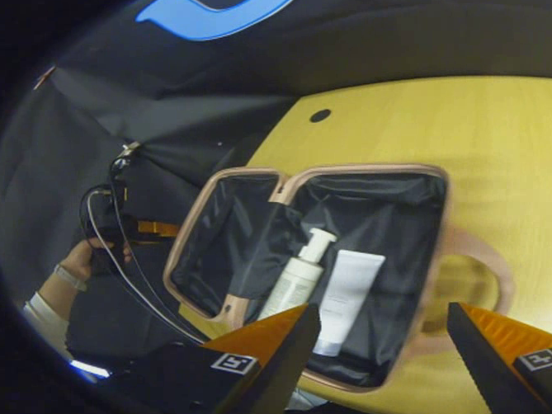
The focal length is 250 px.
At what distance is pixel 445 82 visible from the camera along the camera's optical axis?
34.4cm

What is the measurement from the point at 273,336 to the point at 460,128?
1.266 feet

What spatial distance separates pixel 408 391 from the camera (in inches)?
6.72

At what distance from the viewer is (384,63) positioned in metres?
0.39

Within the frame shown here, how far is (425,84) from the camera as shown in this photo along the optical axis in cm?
37.6

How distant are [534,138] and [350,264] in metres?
0.34

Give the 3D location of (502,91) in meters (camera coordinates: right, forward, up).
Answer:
(0.358, 0.251, 0.262)

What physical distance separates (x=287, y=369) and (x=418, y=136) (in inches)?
15.03

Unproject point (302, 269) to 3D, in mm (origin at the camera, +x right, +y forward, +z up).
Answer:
(30, 293, -84)

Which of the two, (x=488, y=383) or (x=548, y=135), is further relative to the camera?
(x=548, y=135)

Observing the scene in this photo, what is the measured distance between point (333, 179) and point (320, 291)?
164 millimetres

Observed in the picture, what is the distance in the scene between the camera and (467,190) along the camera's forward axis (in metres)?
0.24

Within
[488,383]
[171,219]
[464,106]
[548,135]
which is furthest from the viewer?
[171,219]

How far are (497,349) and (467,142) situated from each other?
1.085ft

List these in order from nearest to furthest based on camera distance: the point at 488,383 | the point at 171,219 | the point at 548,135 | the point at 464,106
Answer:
the point at 488,383
the point at 548,135
the point at 464,106
the point at 171,219

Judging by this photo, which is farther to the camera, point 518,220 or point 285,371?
point 518,220

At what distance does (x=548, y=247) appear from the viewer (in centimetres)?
13.5

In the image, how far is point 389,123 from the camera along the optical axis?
38.1cm

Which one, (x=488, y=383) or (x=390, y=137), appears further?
(x=390, y=137)

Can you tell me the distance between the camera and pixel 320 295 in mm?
284

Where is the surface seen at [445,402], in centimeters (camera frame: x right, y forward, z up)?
(14.7, 13.4, -24.1)

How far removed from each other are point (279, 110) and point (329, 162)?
0.32 m

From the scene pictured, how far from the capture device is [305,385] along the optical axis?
10.07 inches
